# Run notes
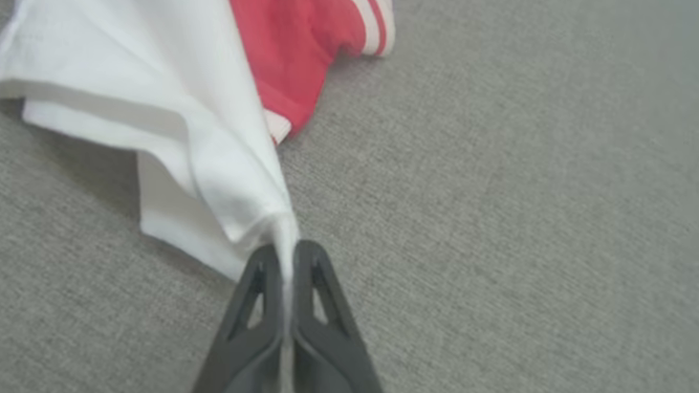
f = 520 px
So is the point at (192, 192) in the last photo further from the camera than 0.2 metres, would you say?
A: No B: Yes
A
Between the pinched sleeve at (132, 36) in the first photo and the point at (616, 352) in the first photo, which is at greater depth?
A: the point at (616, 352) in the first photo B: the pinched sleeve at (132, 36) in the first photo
A
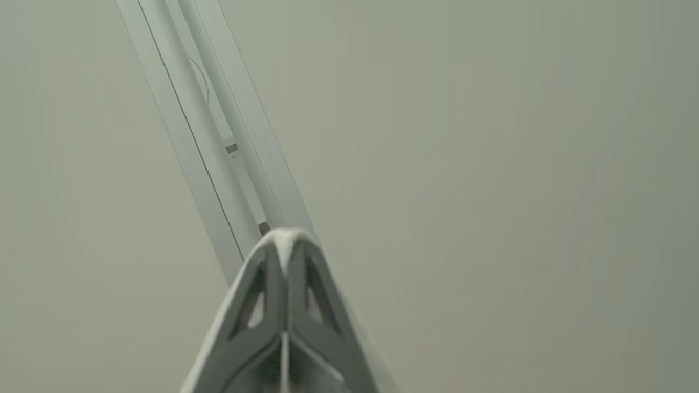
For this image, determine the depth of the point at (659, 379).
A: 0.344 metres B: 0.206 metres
A
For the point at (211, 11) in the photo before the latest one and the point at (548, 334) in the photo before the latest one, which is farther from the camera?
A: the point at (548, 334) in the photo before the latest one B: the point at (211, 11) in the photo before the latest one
A
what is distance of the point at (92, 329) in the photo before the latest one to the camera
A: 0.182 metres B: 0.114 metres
B
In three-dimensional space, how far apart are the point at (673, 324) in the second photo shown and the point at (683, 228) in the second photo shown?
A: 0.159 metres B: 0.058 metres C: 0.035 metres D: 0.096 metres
B
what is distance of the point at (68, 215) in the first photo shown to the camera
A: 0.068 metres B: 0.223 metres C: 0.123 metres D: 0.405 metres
C
